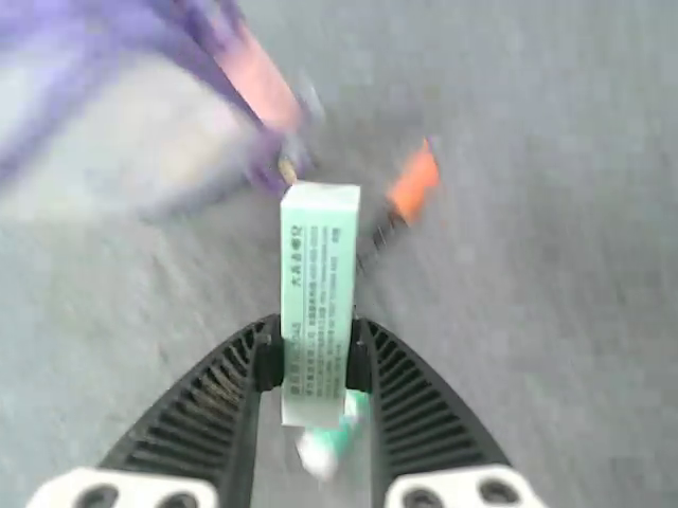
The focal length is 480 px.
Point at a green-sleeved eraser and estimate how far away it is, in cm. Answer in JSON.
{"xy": [319, 212], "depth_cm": 10.3}
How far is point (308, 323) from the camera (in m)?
0.12
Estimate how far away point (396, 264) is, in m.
0.31
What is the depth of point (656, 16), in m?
0.32
